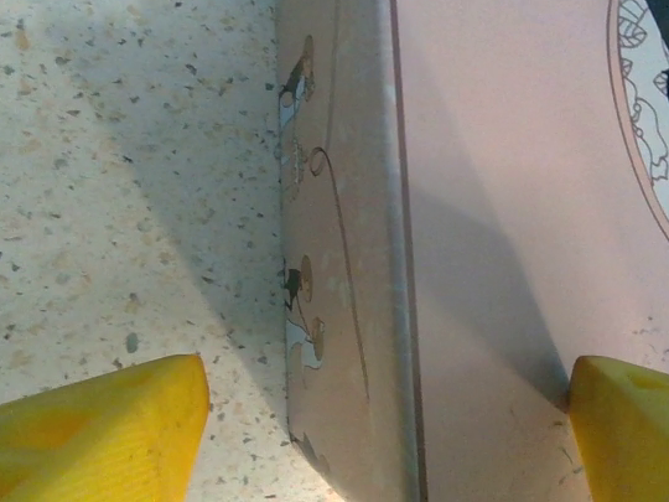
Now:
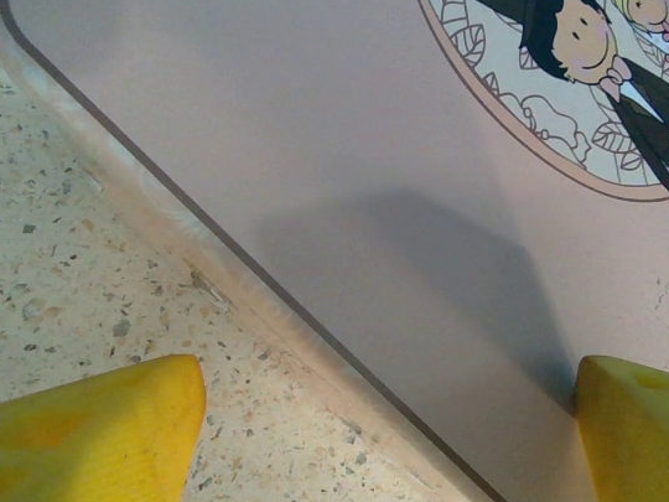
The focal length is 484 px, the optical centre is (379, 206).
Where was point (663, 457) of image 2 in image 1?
on the gripper
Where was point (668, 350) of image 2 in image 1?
out of view
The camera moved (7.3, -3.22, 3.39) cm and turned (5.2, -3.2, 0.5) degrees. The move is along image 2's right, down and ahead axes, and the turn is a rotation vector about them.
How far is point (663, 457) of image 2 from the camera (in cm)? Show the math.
Same point in image 1: it moves with the camera, so can't triangulate
Depth ≈ 6.5 cm
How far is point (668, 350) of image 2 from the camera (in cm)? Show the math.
Same point in image 1: out of view, so can't triangulate
Depth ≈ 10.5 cm
